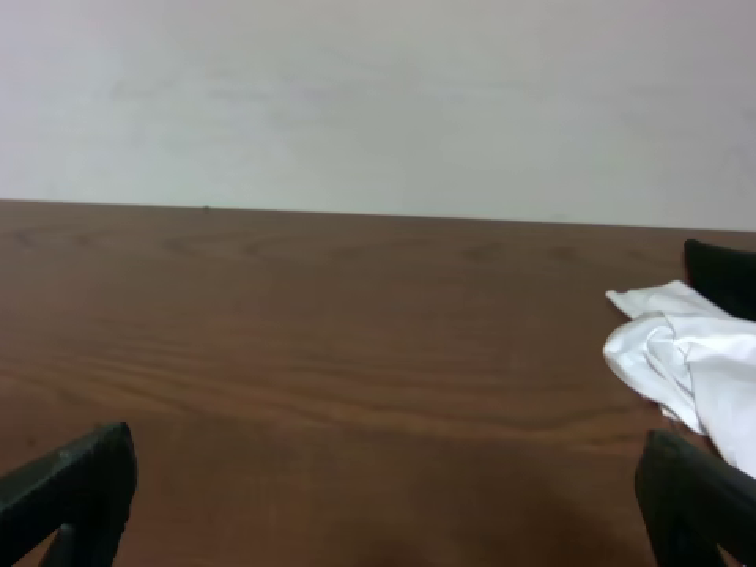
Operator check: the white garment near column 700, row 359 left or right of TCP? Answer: Right.
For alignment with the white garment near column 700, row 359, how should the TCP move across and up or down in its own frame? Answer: Right by 0.218 m / down by 0.126 m.
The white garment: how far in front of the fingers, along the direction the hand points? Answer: ~0.230 m.
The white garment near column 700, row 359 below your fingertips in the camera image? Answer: No.
